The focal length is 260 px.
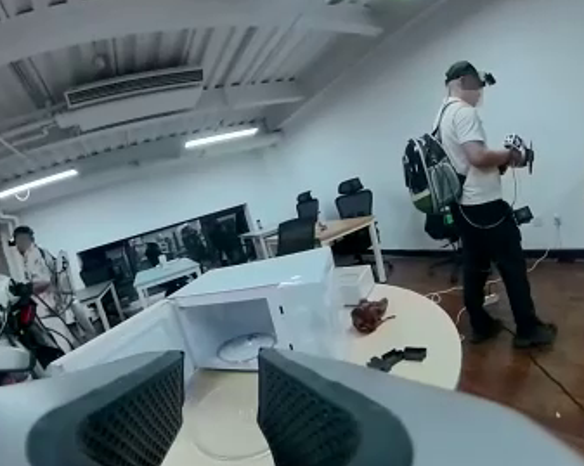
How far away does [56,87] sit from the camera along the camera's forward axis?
1.726 metres

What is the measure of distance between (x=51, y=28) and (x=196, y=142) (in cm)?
263.9

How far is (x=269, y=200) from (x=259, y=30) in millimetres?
3196

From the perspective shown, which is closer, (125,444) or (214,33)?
(125,444)

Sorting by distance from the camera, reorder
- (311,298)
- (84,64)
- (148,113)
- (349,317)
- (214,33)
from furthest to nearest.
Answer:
1. (148,113)
2. (214,33)
3. (84,64)
4. (349,317)
5. (311,298)

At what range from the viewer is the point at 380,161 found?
11.291 ft

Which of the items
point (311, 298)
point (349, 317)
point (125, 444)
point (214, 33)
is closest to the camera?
point (125, 444)

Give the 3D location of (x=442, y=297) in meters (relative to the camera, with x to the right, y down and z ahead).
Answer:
(1.371, 0.567, 2.306)

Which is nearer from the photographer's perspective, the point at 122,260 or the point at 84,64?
the point at 84,64

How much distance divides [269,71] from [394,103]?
1.756 metres

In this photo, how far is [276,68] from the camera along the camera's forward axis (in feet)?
11.104

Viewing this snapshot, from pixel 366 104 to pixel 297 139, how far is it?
1598 mm

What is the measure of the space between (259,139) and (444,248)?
11.543ft

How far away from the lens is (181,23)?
5.017ft

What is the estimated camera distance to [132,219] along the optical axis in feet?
12.962

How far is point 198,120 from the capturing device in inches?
156.16

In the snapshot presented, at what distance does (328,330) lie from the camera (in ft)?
1.873

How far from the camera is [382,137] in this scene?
10.814 ft

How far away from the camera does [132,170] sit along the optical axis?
376.9 cm

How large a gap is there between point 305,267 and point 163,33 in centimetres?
256.6

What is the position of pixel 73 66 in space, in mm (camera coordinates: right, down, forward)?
(-1959, -1614, 1629)

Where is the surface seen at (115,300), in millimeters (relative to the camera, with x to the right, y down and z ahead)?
(-2755, 1132, 3471)
